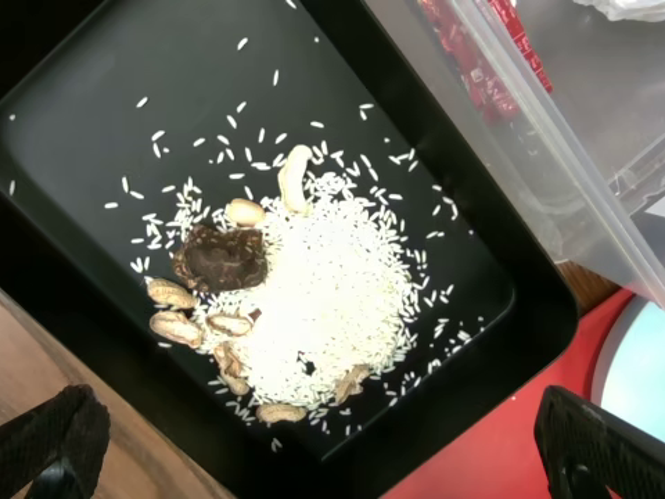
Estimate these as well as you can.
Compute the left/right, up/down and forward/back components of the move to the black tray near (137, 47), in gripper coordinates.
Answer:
8.3 centimetres to the left / 6.6 centimetres up / 15.1 centimetres forward
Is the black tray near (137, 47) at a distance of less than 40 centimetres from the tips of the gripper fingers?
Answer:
Yes
